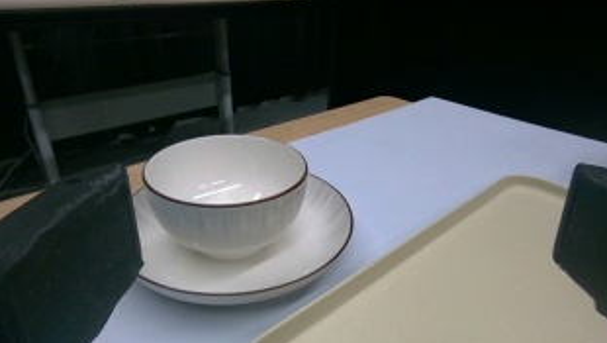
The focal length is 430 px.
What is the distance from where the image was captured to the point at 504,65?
99.5 cm

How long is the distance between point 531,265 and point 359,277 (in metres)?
0.145

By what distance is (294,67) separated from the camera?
2719 millimetres

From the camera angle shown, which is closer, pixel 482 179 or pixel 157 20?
pixel 482 179

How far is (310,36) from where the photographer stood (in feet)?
8.839

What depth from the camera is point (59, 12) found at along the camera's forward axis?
102.0 cm

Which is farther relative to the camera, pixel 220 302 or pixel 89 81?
pixel 89 81

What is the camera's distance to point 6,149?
1590mm

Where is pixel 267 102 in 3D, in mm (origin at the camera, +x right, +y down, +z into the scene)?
(-224, -427, 2716)

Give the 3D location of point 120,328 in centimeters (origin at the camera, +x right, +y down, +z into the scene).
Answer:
(-11.5, 9.8, 26.5)

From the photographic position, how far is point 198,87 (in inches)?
74.54

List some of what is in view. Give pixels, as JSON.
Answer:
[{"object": "bowl", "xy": [226, 195]}]

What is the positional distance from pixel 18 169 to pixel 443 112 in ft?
5.945

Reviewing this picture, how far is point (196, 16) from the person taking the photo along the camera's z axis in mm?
1204

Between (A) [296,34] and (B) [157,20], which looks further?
(A) [296,34]

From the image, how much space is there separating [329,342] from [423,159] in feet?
1.008

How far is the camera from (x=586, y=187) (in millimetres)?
80

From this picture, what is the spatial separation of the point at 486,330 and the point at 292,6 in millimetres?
1310
